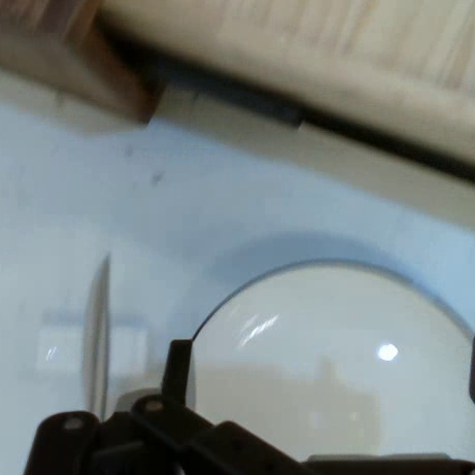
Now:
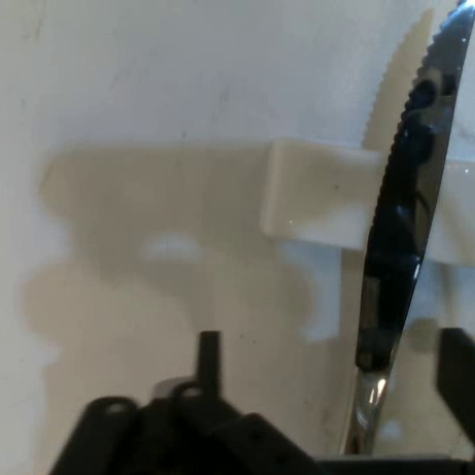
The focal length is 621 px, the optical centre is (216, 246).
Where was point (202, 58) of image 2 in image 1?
[9, 302]
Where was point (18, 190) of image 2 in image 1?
out of view
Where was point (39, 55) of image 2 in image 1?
out of view
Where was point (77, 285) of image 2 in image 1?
out of view
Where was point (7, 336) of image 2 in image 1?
out of view
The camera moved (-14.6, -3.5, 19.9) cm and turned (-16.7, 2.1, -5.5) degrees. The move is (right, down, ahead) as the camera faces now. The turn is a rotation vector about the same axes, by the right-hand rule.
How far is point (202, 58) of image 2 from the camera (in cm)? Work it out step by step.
Match in image 1: (9, 302)
Lens distortion: small
With the camera's turn undone = (9, 302) rotated by (16.7, -2.1, 5.5) degrees = (-17, 97)
Shift in x = -17 - 202 = -219 px
Pixels from centre = -17 - 216 = -233 px
Depth = (focal length × move right - pixels from centre × move ahead) / shift = (621 × (-14.6) - (-233) × 19.9) / (-219) = (-9066.6 - (-4636.7)) / (-219) = -4429.9 / (-219) = 20.2 cm
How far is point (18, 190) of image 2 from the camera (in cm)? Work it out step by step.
Match in image 1: out of view, so can't triangulate
Depth by eye ≈ 22.2 cm
